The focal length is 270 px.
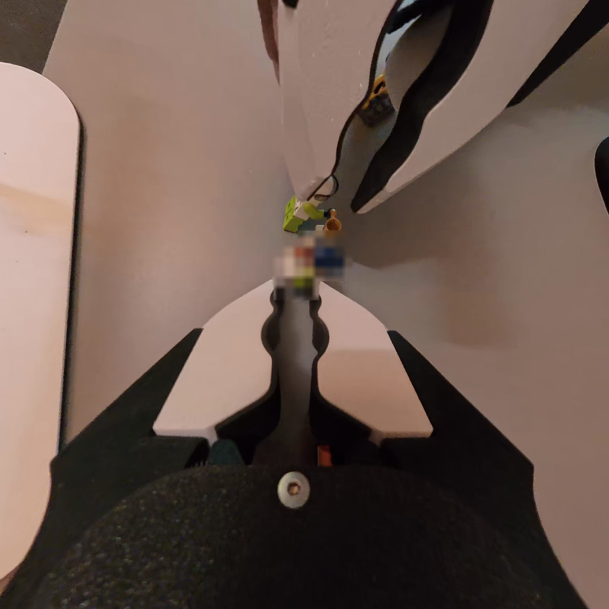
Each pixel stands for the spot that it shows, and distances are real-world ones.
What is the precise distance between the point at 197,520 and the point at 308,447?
0.111m

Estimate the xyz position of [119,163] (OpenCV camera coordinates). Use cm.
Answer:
(-9.7, -7.3, 13.8)

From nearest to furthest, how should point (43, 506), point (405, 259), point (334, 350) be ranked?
point (334, 350)
point (43, 506)
point (405, 259)

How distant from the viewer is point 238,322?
3.79 inches

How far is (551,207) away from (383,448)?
266 mm

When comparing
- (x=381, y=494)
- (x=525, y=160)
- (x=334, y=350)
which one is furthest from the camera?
(x=525, y=160)

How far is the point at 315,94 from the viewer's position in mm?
74

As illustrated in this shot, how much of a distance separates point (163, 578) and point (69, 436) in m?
0.117

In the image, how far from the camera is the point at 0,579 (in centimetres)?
10.2

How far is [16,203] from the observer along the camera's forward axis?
0.120 meters

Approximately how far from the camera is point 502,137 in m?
0.218

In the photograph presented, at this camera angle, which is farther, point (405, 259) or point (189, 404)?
point (405, 259)

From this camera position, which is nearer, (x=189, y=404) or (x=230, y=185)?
(x=189, y=404)

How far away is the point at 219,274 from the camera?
145mm

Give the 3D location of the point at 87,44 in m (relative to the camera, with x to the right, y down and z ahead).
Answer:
(-0.116, -0.139, 0.141)

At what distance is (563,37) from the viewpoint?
0.073m

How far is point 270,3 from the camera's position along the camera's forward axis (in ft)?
0.287

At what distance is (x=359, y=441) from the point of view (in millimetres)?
66

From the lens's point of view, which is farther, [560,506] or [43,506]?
[560,506]

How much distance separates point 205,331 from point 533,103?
323 mm

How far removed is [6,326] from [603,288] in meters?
0.388

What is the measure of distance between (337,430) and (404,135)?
9.9cm

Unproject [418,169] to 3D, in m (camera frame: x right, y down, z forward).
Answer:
(0.041, -0.048, 0.098)
